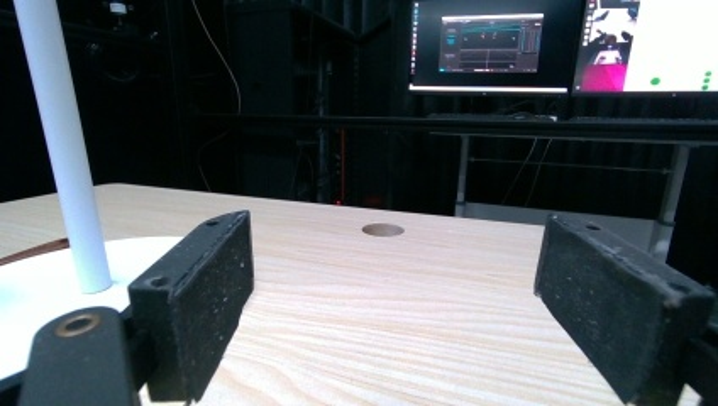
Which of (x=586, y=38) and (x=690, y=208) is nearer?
(x=586, y=38)

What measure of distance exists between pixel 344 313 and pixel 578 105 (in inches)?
72.10

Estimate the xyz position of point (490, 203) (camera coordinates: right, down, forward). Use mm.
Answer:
(688, 7, 1921)

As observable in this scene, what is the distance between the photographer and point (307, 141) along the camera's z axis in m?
1.364

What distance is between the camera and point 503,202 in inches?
74.52

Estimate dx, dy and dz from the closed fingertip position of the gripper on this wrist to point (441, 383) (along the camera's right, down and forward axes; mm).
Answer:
(35, 89, 82)

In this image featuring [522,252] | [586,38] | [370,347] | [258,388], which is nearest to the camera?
[258,388]

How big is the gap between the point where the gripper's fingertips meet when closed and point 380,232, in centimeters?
31.5

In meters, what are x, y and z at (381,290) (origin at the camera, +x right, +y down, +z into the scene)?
(0.019, 0.070, 0.293)

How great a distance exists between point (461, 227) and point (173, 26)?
0.995 m

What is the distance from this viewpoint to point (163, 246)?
34.7cm

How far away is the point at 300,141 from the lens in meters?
1.307

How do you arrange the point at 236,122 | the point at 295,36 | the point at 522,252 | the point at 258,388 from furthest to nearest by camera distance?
the point at 295,36 → the point at 236,122 → the point at 522,252 → the point at 258,388

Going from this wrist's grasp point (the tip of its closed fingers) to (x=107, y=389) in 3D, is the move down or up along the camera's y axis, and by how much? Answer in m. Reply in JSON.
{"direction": "down", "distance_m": 0.018}

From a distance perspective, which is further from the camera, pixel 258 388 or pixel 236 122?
pixel 236 122

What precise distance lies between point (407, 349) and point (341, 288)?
3.44 inches

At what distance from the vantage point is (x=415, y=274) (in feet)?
1.042

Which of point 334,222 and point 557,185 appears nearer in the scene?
point 334,222

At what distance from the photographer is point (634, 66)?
0.820 metres

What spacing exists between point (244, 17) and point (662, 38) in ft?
3.878

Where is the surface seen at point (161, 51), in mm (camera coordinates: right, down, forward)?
(-549, -422, 1021)

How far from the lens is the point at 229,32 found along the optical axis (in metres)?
1.285

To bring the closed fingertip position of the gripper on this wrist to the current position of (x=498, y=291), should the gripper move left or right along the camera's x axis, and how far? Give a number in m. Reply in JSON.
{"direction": "right", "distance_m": 0.102}

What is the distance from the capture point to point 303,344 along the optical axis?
22.5 centimetres

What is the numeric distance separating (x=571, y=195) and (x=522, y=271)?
1722mm

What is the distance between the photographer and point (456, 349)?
0.724 ft

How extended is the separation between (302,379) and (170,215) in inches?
14.29
